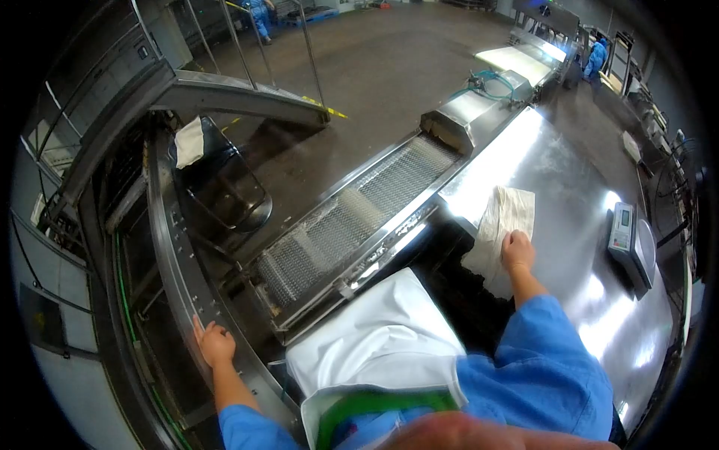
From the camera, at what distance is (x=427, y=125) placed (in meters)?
0.669

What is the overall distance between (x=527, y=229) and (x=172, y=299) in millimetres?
989

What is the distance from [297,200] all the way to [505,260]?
1.310 meters

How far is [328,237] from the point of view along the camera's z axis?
0.577 meters

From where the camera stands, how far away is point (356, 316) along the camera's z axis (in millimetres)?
645

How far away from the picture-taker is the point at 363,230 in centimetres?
56.4

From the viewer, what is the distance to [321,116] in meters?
1.662

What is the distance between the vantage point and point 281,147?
174.4cm

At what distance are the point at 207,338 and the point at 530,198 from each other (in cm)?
90.9

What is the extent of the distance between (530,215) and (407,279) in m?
0.411

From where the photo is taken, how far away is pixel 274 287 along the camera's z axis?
532 millimetres

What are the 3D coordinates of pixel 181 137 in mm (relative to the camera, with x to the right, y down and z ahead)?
(-954, -469, 891)

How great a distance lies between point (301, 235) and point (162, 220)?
533 millimetres

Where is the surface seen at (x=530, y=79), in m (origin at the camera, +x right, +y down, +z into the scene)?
(0.932, -0.790, 0.785)

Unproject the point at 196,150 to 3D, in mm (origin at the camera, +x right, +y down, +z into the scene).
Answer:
(-874, -403, 959)

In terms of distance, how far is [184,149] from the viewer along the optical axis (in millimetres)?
909

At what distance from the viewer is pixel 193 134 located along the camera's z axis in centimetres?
93.0

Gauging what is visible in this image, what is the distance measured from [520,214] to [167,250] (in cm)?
103.4
